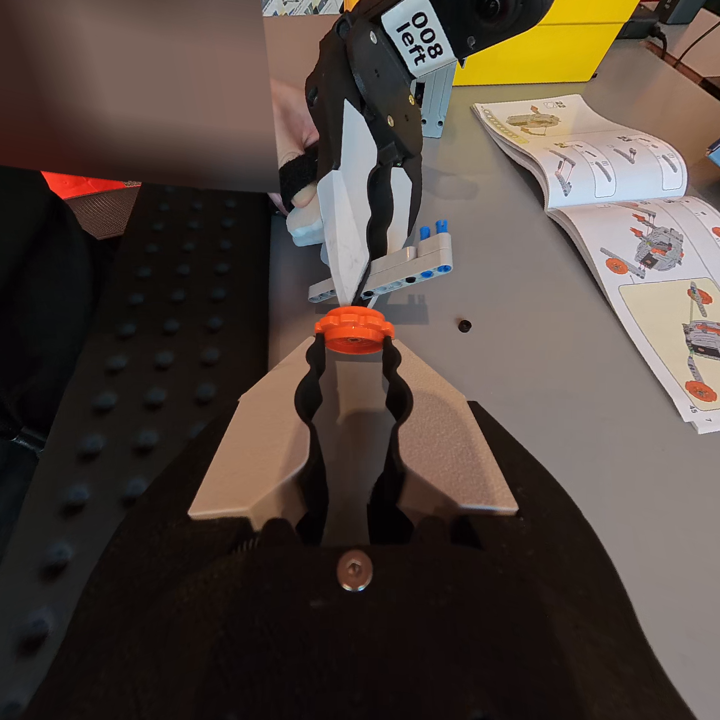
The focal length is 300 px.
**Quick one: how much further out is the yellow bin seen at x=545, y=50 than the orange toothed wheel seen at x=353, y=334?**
approx. 0.196 meters

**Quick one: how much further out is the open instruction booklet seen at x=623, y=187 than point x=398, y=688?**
approx. 0.210 meters

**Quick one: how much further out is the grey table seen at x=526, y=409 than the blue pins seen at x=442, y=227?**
approx. 0.035 meters

